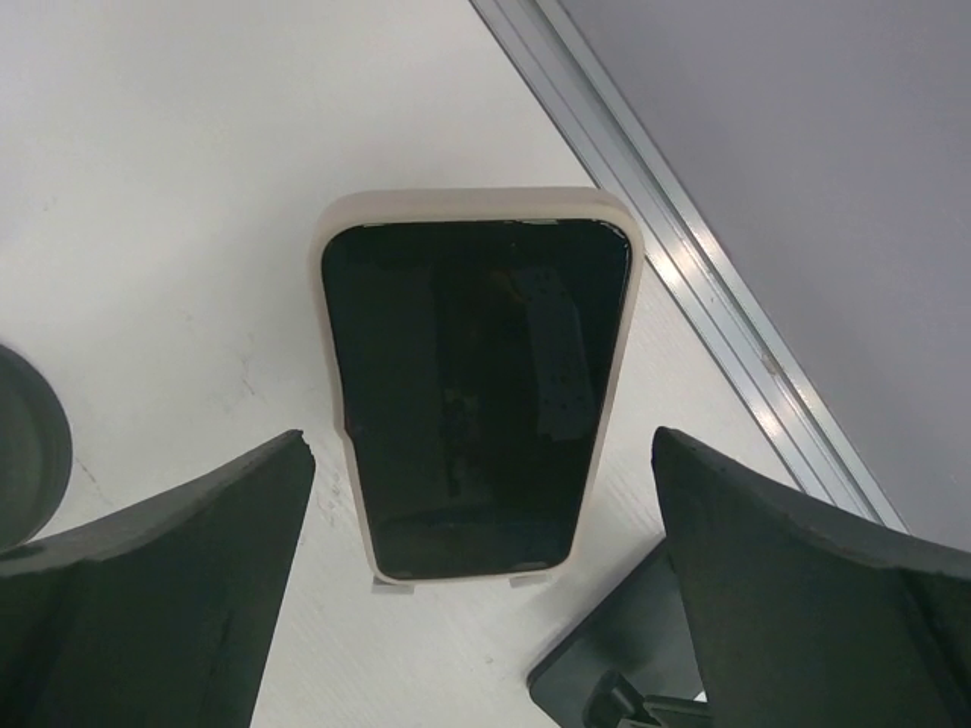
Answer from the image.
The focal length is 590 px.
Measuring x from the photo's centre, increasing to the left, is the round stand at x=35, y=433's horizontal error positive or negative?
Answer:
positive
To push the round stand at x=35, y=433 off the farther of the photo's left and right edges, which side of it do I poke, left or right?
Answer:
left
